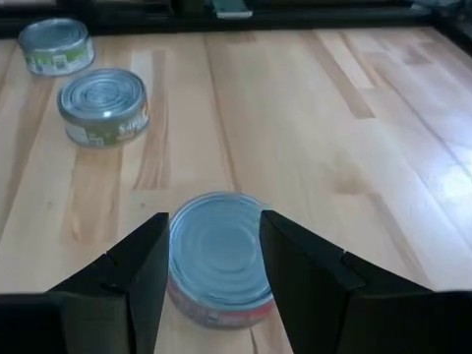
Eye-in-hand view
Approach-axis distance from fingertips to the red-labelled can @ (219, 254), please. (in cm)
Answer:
7.4 centimeters.
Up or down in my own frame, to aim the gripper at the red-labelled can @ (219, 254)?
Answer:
Down.
